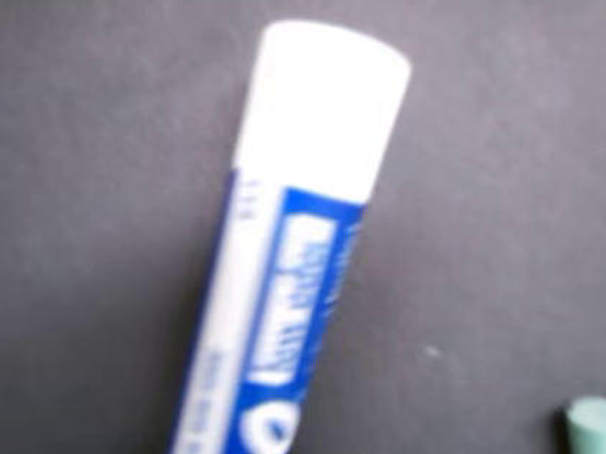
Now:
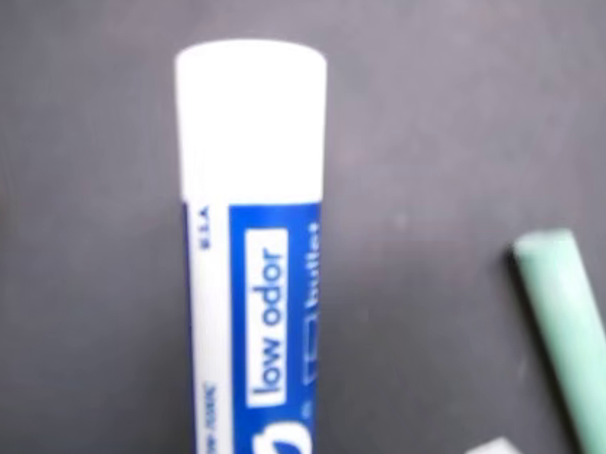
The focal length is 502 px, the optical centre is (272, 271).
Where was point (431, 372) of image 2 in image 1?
out of view
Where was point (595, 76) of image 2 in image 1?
out of view
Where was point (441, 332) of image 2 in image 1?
out of view
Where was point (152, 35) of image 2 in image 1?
[149, 66]
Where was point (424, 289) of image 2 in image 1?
[445, 441]
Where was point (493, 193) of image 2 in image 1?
[553, 342]
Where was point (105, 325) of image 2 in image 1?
[26, 417]
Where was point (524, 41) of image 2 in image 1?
out of view
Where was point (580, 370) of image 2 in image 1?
out of view
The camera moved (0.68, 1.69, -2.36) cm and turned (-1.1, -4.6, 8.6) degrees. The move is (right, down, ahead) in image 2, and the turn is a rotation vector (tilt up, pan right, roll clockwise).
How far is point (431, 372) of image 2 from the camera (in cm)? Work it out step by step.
Same point in image 1: out of view, so can't triangulate
Estimated depth ≈ 10.6 cm
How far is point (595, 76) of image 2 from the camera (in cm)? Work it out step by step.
Same point in image 1: out of view, so can't triangulate
Estimated depth ≈ 8.7 cm
